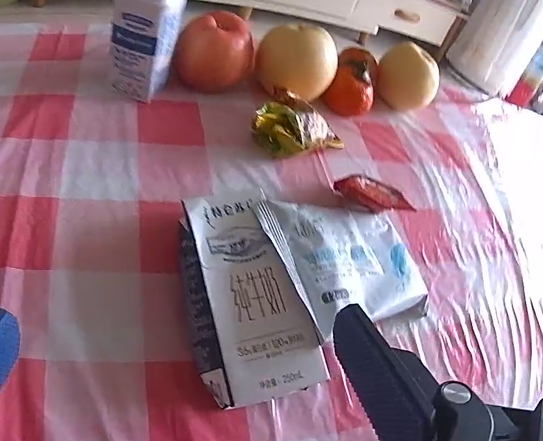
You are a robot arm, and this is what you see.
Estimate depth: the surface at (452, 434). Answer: 2.6 in or so.
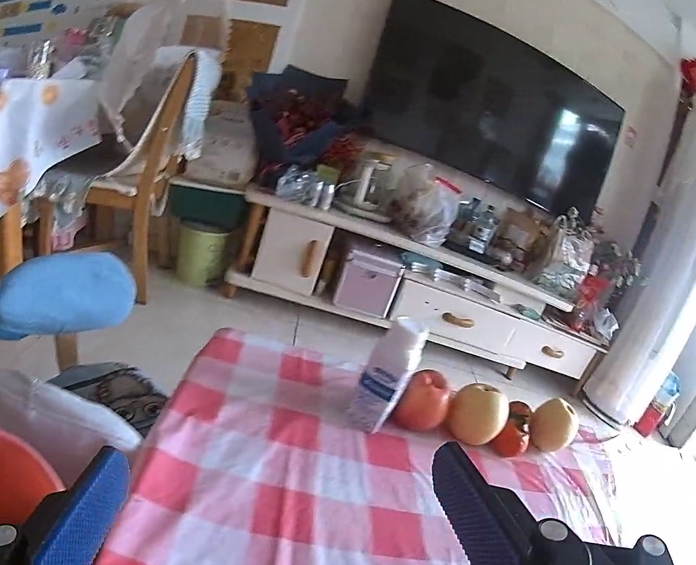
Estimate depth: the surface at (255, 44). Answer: 56.4 in or so.
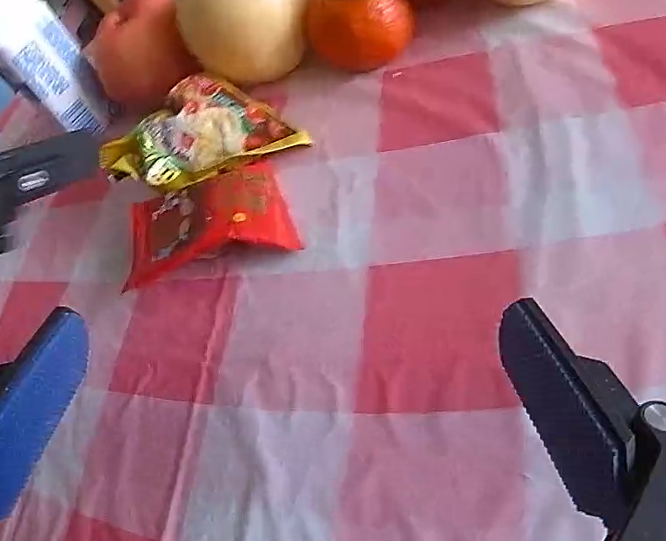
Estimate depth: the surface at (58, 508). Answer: 7.2 in or so.
